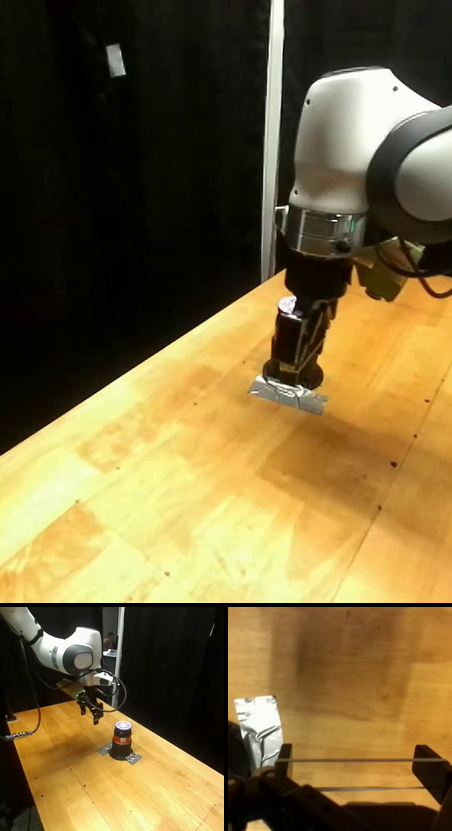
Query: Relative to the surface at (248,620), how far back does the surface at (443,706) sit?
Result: Roughly 0.078 m.
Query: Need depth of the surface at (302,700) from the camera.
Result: About 0.268 m from the camera.
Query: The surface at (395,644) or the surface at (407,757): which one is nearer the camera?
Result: I'd say the surface at (395,644).
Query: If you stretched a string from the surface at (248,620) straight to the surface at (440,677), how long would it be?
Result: Estimated: 0.228 m.
